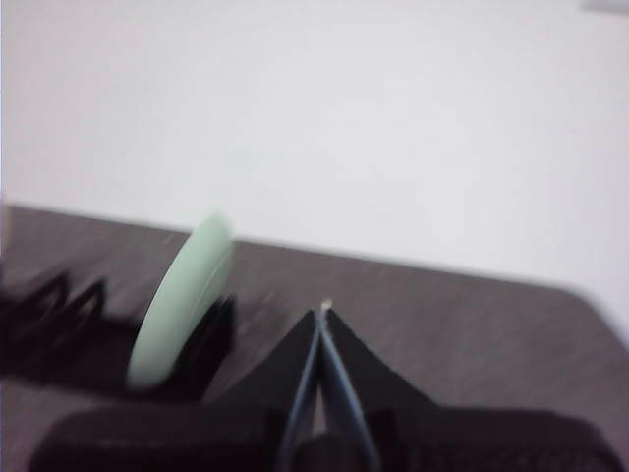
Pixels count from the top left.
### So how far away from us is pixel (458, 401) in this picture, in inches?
About 20.3 in from the camera.

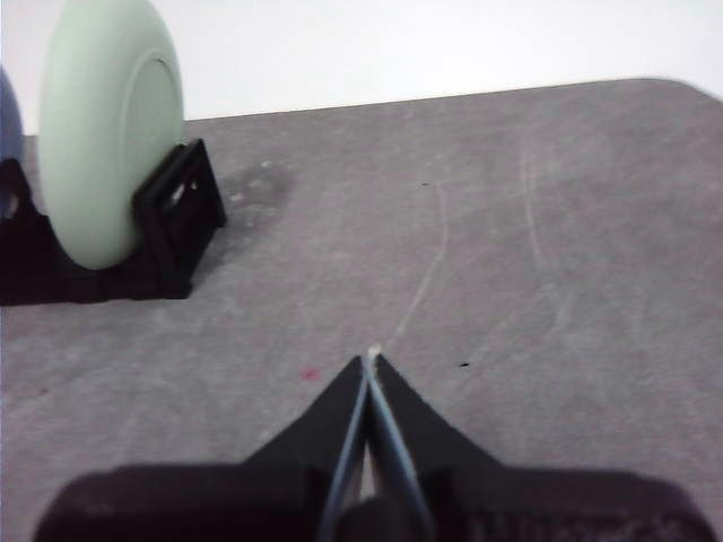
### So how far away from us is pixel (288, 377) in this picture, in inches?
About 11.6 in from the camera.

